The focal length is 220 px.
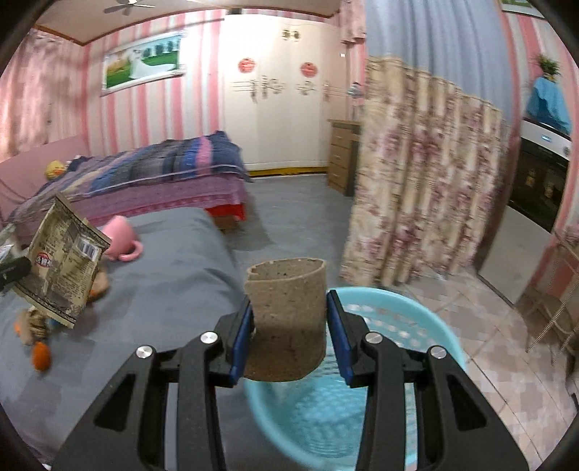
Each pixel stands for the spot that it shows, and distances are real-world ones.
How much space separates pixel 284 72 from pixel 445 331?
111.57 inches

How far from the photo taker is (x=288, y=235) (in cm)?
145.9

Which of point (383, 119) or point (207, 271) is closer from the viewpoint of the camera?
point (207, 271)

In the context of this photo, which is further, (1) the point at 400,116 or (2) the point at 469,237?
(2) the point at 469,237

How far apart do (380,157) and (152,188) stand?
1.177m

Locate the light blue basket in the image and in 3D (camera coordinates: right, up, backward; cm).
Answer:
(416, 326), at (18.0, -12.6, -26.2)

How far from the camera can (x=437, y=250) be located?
0.939 m

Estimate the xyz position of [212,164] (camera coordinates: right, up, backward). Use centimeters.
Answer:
(-43.8, 41.5, -116.0)

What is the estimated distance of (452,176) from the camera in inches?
28.62

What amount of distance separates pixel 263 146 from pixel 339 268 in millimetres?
1934

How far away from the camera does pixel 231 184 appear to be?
3.989 ft

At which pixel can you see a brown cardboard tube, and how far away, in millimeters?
[288, 319], 101 millimeters

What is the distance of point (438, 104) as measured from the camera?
0.565 m

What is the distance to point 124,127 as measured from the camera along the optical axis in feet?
7.320

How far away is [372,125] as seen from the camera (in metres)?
0.635

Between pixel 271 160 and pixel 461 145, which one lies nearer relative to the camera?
pixel 461 145

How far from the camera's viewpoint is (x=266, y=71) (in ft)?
6.742

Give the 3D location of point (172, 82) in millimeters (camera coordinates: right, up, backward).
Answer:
(-1615, 2131, -2187)

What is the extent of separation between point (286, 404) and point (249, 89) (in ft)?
8.948
